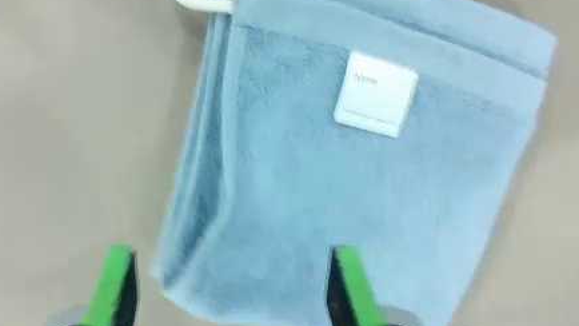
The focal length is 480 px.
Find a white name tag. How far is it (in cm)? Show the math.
Position in the image: (375, 96)
Endpoints: (366, 129), (385, 62)
Apparent size = √((385 - 366)² + (129 - 62)²) = 70 px
Actual size ≈ 3.1 cm
Depth = focal length · actual size / apparent size = 480 · 3.1 / 70 = 21.3 cm
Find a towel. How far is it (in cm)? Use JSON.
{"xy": [280, 182], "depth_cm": 22.6}
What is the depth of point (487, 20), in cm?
19.2
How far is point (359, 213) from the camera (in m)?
0.226
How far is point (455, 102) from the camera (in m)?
0.204
